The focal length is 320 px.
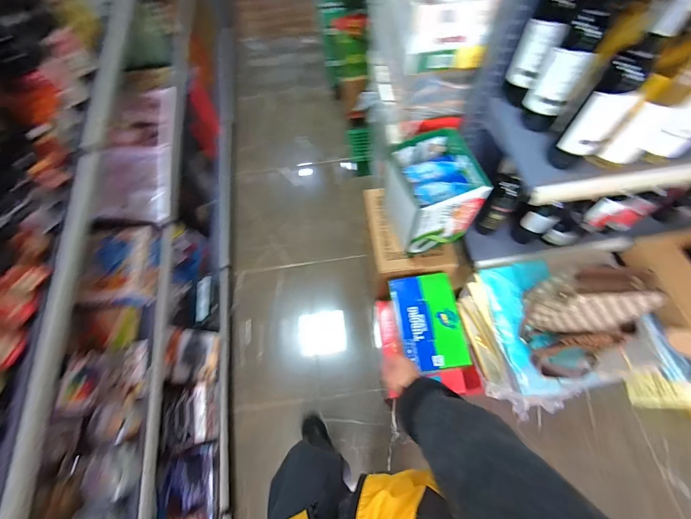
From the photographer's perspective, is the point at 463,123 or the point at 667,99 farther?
the point at 463,123

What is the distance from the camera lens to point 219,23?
190.4cm

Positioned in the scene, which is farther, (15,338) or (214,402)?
(214,402)

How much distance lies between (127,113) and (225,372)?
3.218ft

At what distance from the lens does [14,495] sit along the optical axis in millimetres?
489

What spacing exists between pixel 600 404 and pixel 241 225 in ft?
7.17

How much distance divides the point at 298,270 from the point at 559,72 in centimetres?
114.0

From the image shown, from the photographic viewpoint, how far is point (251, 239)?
4.906ft

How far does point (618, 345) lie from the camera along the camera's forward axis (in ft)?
2.60

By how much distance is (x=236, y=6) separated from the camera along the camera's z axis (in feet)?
6.90

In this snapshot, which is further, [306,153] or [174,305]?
[306,153]

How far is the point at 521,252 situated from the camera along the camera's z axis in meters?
0.94

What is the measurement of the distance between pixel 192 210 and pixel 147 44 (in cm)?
59.7

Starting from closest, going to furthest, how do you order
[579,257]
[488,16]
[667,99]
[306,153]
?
[667,99] → [488,16] → [579,257] → [306,153]

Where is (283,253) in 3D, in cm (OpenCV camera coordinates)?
(-28.6, -2.8, 150.3)

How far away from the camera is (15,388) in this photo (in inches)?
20.82

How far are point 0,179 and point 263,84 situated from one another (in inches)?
72.95

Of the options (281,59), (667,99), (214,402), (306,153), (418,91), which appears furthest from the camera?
(281,59)

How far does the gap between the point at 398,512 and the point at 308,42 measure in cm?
264.6

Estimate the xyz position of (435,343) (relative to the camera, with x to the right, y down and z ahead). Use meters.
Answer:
(0.246, 0.232, 0.889)

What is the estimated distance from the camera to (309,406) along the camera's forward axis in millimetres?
1234

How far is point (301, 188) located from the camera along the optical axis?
1706 millimetres

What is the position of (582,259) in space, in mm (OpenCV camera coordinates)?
(693, 1, 946)
